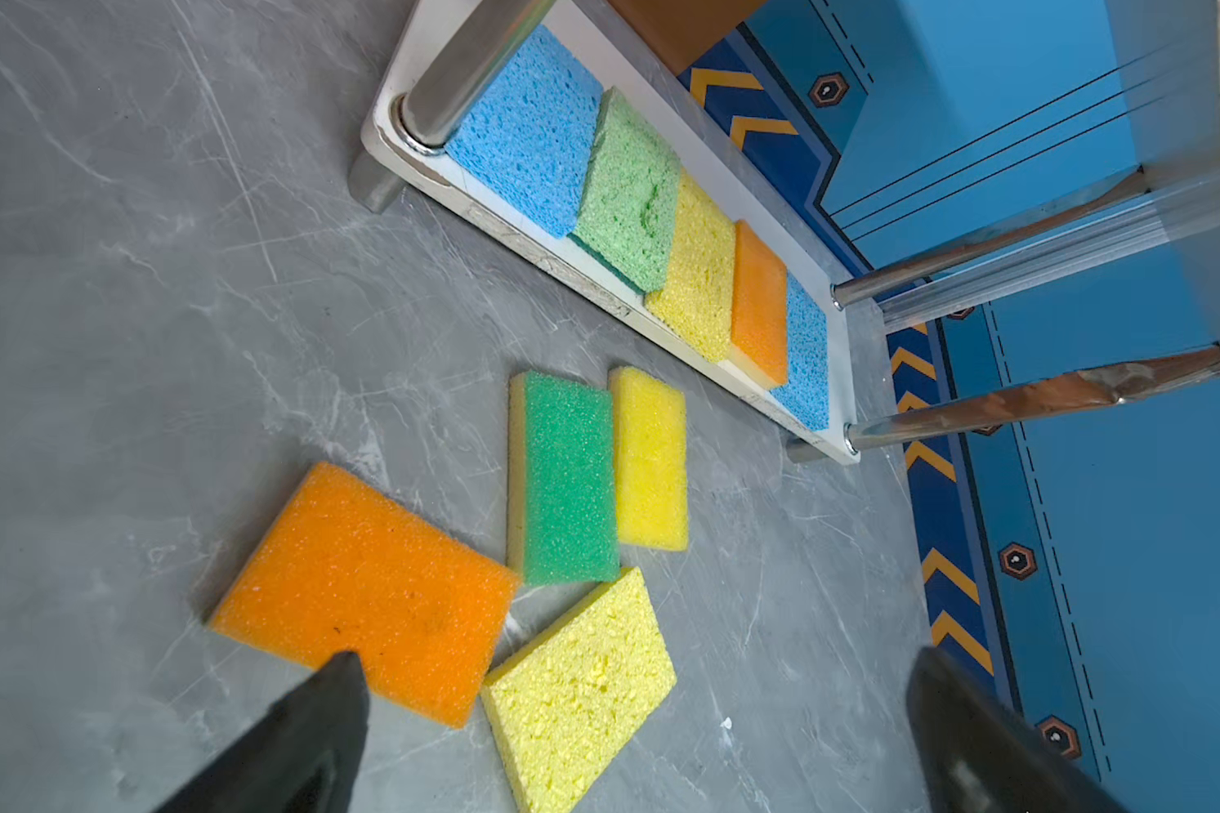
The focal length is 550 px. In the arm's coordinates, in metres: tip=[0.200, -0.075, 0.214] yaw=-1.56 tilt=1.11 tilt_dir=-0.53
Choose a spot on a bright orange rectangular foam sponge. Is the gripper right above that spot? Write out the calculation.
Bright orange rectangular foam sponge: at (358, 578)
Going straight down, the gripper lands at: (284, 654)
Gap right in the picture: about 0.022 m
Gap up in the picture: about 0.027 m
Picture right, in the arm's axes = (cos(yaw), sin(yaw)) = (cos(-1.56), sin(-1.56)) = (0.011, -1.000)
Picture up, in the arm's axes = (-sin(yaw), cos(yaw)) = (1.000, 0.011)
Move = gap right * picture right + gap up * picture up = 0.022 * (0.011, -1.000) + 0.027 * (1.000, 0.011) = (0.027, -0.022) m
Goal = tip + move = (0.200, -0.075) + (0.027, -0.022) = (0.227, -0.097) m
Length of the move = sqrt(0.027^2 + (-0.022)^2) = 0.035 m
Lined up (within 0.02 m)? 0.035 >= 0.02, so no
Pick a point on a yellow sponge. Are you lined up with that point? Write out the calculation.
Yellow sponge: at (575, 691)
Going straight down, the gripper lands at: (284, 654)
Gap right in the picture: about 0.152 m
Gap up in the picture: about -0.023 m
Picture right, in the arm's axes = (cos(yaw), sin(yaw)) = (cos(-1.56), sin(-1.56)) = (0.011, -1.000)
Picture up, in the arm's axes = (-sin(yaw), cos(yaw)) = (1.000, 0.011)
Move = gap right * picture right + gap up * picture up = 0.152 * (0.011, -1.000) + (-0.023) * (1.000, 0.011) = (-0.021, -0.152) m
Goal = tip + move = (0.200, -0.075) + (-0.021, -0.152) = (0.179, -0.227) m
Length of the move = sqrt((-0.021)^2 + (-0.152)^2) = 0.153 m
Lined up (within 0.02 m)? 0.153 >= 0.02, so no
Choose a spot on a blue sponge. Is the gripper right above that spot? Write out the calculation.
Blue sponge: at (804, 395)
Going straight down, the gripper lands at: (284, 654)
Gap right in the picture: about 0.334 m
Gap up in the picture: about 0.173 m
Picture right, in the arm's axes = (cos(yaw), sin(yaw)) = (cos(-1.56), sin(-1.56)) = (0.011, -1.000)
Picture up, in the arm's axes = (-sin(yaw), cos(yaw)) = (1.000, 0.011)
Move = gap right * picture right + gap up * picture up = 0.334 * (0.011, -1.000) + 0.173 * (1.000, 0.011) = (0.177, -0.332) m
Goal = tip + move = (0.200, -0.075) + (0.177, -0.332) = (0.377, -0.407) m
Length of the move = sqrt(0.177^2 + (-0.332)^2) = 0.376 m
Lined up (within 0.02 m)? 0.376 >= 0.02, so no
